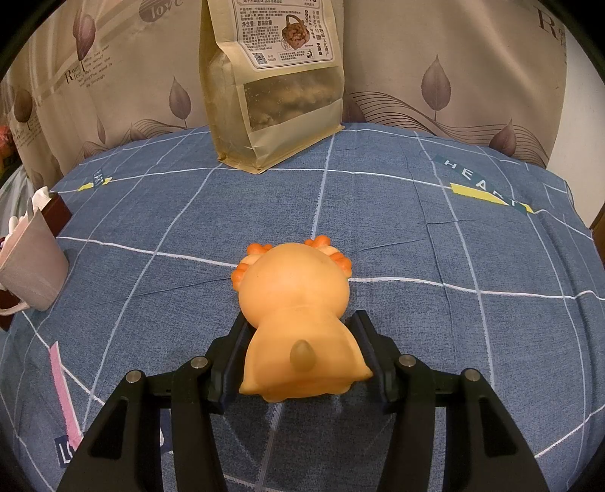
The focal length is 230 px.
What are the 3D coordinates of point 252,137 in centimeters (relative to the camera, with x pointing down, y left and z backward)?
(-11.2, 4.6, -19.5)

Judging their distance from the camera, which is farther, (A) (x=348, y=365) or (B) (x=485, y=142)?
(B) (x=485, y=142)

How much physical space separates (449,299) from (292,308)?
10.4cm

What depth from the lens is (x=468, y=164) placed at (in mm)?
231

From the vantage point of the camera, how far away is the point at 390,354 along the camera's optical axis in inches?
3.13

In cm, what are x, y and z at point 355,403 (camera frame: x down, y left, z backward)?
(7.0, -2.6, -9.3)

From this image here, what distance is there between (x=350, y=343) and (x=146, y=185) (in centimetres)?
29.3

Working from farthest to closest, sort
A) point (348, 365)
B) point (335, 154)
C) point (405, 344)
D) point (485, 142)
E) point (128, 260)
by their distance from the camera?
point (485, 142), point (335, 154), point (128, 260), point (405, 344), point (348, 365)

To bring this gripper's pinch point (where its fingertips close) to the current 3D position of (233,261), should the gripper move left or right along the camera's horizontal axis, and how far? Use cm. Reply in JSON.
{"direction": "left", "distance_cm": 4.7}

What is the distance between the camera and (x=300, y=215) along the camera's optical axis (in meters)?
0.178

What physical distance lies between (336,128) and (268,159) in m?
0.130

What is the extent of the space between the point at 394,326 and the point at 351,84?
1.093 ft

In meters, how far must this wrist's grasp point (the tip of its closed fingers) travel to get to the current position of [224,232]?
0.091

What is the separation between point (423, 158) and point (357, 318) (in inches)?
9.20

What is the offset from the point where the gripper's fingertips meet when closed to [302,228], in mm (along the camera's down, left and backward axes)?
(-57, 1, -39)

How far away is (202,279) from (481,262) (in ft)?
0.674

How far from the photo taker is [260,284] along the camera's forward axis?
9.5 centimetres

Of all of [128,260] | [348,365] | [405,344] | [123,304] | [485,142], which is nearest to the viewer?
[348,365]

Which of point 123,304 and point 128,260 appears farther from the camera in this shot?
point 128,260

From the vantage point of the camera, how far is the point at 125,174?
276mm

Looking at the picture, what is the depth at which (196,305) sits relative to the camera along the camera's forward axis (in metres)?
0.132

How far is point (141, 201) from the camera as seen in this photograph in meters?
0.215

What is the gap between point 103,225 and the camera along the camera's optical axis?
0.195m

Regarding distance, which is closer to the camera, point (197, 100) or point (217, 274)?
point (217, 274)

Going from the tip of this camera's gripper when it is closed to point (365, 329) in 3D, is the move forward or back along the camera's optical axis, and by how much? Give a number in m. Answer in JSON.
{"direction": "back", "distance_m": 0.037}

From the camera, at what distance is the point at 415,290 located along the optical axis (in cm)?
13.0

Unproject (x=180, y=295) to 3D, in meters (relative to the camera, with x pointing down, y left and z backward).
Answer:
(0.025, 0.079, -0.137)
